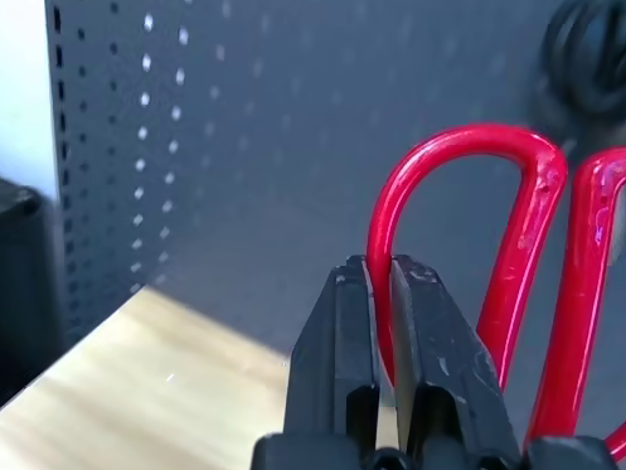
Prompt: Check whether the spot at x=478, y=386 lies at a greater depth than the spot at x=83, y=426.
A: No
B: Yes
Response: A

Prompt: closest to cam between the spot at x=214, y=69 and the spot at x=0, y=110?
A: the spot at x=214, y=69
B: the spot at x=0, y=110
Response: A

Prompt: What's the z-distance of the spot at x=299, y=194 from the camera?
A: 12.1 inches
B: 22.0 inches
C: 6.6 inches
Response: A

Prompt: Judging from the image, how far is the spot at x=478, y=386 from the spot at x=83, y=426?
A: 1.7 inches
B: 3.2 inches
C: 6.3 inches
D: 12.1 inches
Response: D

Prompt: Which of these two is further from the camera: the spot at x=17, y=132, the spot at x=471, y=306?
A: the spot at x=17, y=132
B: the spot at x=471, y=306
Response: A

